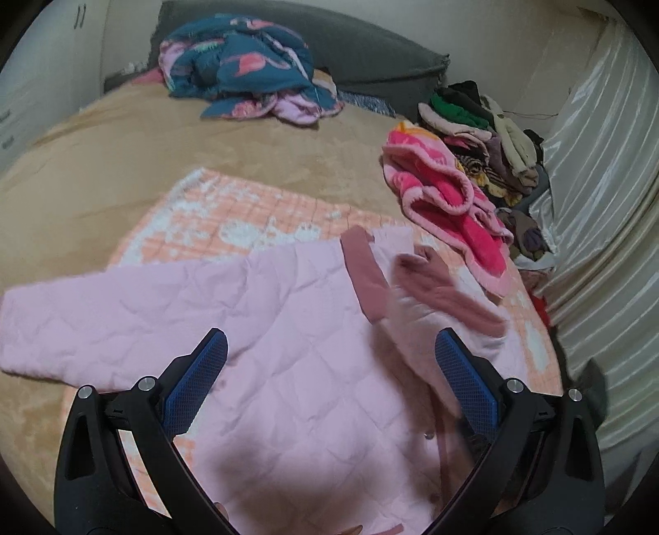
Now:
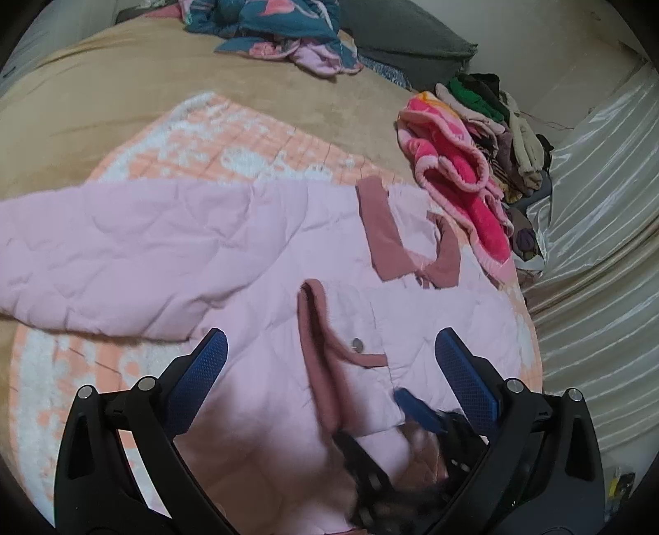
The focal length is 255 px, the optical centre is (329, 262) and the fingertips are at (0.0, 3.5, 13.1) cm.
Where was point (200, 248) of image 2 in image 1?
[212, 319]
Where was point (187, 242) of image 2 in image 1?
[200, 315]
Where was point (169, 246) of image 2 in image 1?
[186, 320]
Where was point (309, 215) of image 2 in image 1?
[299, 276]
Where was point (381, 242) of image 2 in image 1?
[367, 288]
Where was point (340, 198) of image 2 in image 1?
[326, 255]
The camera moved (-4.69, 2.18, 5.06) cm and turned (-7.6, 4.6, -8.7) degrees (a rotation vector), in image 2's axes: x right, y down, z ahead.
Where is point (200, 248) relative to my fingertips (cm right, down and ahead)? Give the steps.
Match in image 1: (212, 319)
Lens distortion: too large to triangulate
Depth ≈ 21.9 cm
Right of the camera ≈ -12.2 cm
Down from the camera ≈ -1.3 cm
Offset = (right, down, depth) - fingertips = (-12.2, -1.3, 21.9) - (0.0, 3.5, 13.1) = (-12.2, -4.8, 8.8) cm
Would closing now pinch that exact spot? no
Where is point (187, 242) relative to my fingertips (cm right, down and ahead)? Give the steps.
Match in image 1: (200, 315)
Lens distortion: too large to triangulate
Depth ≈ 21.5 cm
Right of the camera ≈ -13.5 cm
Down from the camera ≈ -1.9 cm
Offset = (right, down, depth) - fingertips = (-13.5, -1.9, 21.5) - (0.0, 3.5, 13.1) = (-13.5, -5.4, 8.4) cm
Would closing now pinch that exact spot? no
